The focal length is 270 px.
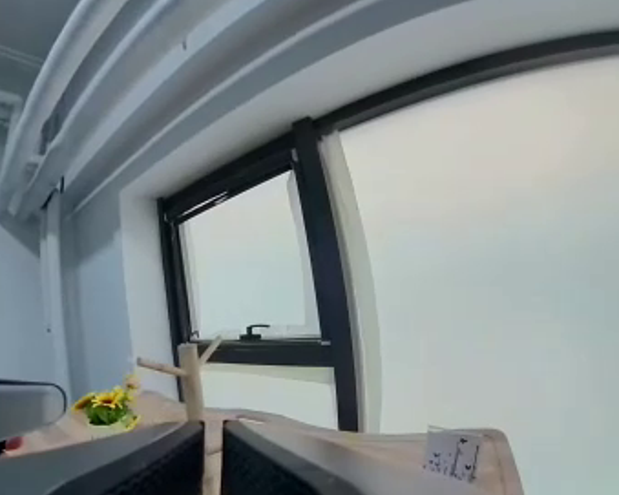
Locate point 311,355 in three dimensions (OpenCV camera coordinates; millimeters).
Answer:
(21, 407, 1023)

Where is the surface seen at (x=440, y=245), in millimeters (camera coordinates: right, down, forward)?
(443, -12, 954)

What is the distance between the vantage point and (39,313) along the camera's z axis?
1.30 m

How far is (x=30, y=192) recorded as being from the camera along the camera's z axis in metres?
1.14

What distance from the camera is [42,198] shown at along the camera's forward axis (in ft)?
3.95

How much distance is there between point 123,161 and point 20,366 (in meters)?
1.60

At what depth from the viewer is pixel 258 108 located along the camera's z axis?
0.95 m

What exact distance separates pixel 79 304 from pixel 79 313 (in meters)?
0.07

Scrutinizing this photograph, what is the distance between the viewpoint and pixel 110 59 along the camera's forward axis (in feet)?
2.39

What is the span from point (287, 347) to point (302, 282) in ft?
0.90

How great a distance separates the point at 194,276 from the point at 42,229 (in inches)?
46.57

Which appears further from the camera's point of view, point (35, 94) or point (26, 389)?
point (35, 94)

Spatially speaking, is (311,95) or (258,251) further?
(258,251)

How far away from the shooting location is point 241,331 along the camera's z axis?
4.079 ft

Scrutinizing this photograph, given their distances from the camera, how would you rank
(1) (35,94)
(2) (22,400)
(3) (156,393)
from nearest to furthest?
1. (2) (22,400)
2. (1) (35,94)
3. (3) (156,393)

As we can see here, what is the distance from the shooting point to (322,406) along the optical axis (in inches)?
40.49

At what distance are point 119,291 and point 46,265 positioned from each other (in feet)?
2.37

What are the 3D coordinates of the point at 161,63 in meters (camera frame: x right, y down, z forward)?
(-0.456, -0.664, 0.783)

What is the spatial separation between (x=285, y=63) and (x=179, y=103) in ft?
1.71

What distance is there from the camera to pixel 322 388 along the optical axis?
1.03m

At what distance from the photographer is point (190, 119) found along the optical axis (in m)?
1.01

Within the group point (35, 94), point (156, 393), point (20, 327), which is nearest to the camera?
point (35, 94)

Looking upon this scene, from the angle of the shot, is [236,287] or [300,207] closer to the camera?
[300,207]
